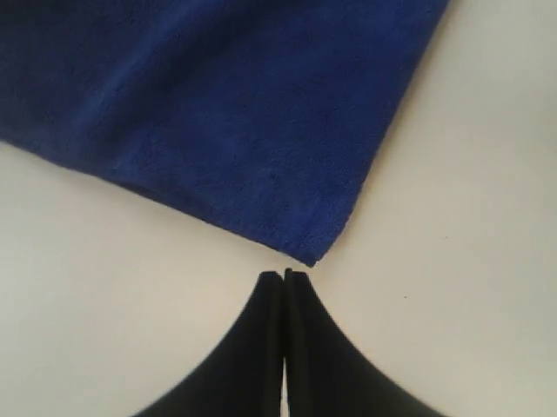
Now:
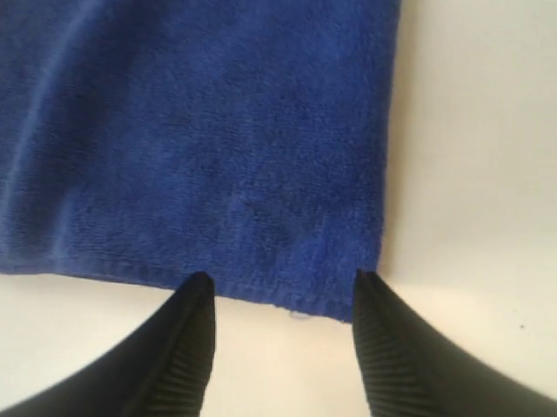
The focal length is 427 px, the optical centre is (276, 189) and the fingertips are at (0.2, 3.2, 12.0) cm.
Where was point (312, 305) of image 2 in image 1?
[293, 249]
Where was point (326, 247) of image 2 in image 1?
[312, 218]
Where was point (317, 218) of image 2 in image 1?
[312, 198]
